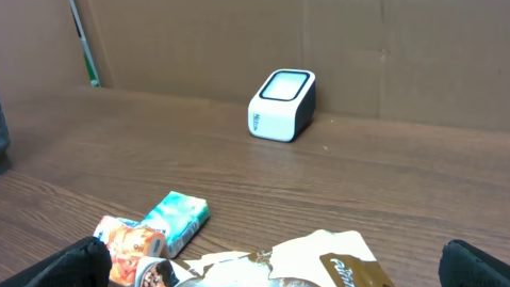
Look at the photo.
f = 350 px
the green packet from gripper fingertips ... 31 centimeters
